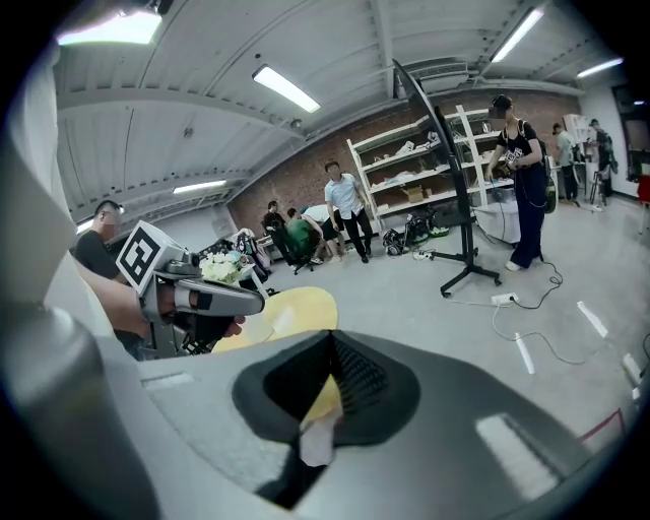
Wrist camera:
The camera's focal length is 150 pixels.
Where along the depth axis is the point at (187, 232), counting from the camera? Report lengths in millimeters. roughly 3543 mm
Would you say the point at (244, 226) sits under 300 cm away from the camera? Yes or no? no
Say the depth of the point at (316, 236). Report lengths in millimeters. roughly 3176 mm
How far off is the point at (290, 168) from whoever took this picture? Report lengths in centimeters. roughly 347.1 cm
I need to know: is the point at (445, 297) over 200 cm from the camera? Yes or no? no
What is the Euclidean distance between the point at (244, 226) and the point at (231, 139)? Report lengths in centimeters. roughly 312.3 cm
